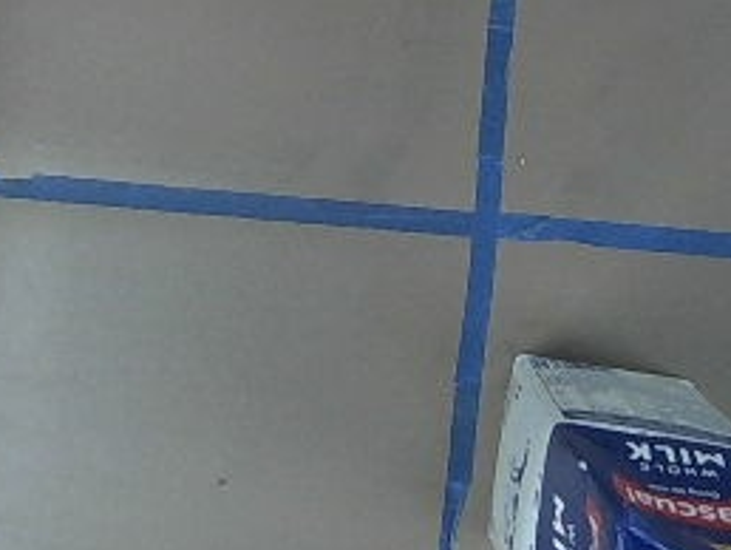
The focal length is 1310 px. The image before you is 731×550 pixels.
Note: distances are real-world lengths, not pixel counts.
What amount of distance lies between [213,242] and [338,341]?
62 mm

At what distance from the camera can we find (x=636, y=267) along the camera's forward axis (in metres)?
0.515

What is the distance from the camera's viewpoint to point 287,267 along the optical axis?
0.514 meters

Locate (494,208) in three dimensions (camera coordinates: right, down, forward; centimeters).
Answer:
(5.0, -2.6, 51.2)

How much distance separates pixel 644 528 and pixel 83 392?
0.259 meters

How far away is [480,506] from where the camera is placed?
528 millimetres

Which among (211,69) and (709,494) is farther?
(211,69)

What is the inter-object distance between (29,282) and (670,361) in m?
0.253

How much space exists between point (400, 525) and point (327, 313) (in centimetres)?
9.0

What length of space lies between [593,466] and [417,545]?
17.0 cm

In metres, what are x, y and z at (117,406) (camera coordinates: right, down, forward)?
(-0.097, 0.051, 0.521)

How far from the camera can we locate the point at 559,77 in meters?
0.505

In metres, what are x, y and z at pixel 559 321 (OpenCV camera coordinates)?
(0.076, 0.018, 0.518)

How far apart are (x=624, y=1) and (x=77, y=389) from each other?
26.2cm

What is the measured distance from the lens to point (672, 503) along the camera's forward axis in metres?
0.380

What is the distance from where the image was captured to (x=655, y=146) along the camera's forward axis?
1.670ft

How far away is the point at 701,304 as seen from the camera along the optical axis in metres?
0.518

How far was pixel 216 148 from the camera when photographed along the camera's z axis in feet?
1.664

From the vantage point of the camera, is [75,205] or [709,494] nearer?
[709,494]

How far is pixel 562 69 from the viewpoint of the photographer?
0.504 metres
